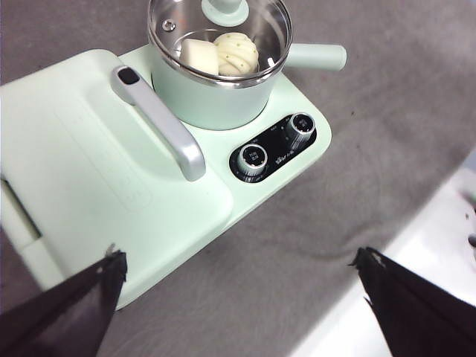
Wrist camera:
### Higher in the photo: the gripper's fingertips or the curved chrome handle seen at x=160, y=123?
In the photo, the curved chrome handle seen at x=160, y=123 appears higher than the gripper's fingertips.

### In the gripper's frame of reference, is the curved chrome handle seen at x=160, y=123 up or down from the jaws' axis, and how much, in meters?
0.006m up.

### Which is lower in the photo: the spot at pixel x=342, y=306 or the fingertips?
In the photo, the spot at pixel x=342, y=306 appears lower than the fingertips.

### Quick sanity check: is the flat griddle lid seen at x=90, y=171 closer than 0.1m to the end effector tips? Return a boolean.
false

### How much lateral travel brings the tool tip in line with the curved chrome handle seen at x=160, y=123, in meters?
My estimate is 0.082m left.

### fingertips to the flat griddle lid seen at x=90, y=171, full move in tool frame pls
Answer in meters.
Move the gripper 0.149m left, 0.037m down and 0.205m forward.

